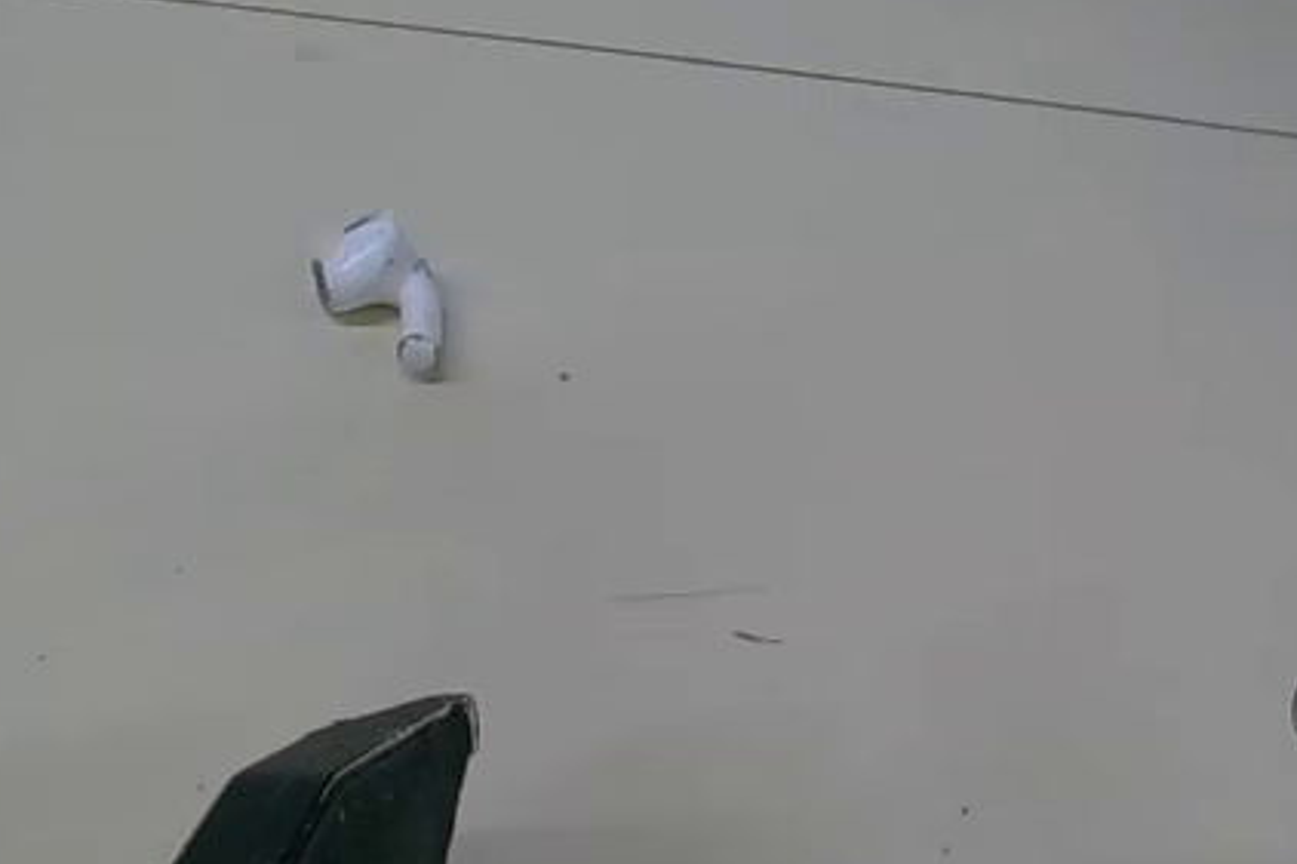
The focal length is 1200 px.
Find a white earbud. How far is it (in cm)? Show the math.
Pixel: (373, 265)
Endpoints: (342, 237), (436, 370)
Size in the image = √((436 − 342)² + (370 − 237)²) = 163 px
Real size ≈ 2.6 cm
Depth = focal length × real size / size in the image = 1200 × 2.6 / 163 = 19.1 cm
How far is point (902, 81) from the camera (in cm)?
30.2
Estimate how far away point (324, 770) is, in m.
0.08
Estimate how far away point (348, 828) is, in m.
0.08
